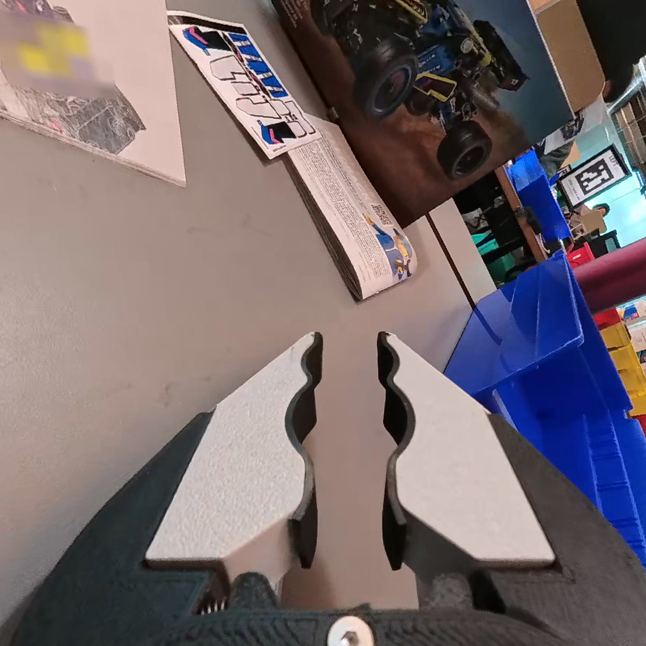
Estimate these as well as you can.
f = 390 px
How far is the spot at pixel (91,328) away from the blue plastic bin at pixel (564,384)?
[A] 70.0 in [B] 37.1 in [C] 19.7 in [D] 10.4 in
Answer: C
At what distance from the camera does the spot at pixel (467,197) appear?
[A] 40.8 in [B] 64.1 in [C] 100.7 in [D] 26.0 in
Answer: B
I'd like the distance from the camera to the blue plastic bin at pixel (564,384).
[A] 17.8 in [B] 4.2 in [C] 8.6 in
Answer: A
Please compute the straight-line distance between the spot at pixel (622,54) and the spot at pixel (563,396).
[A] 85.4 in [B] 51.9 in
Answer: B
